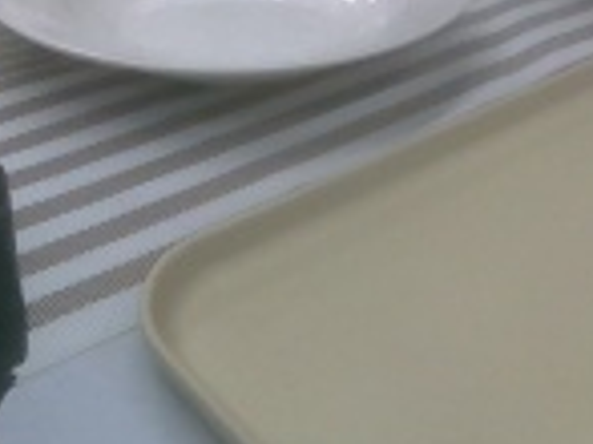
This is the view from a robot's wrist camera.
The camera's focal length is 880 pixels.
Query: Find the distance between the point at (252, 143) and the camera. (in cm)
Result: 32.5 centimetres
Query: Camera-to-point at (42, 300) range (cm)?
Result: 25.5 centimetres
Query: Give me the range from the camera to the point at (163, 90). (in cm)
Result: 35.6 centimetres
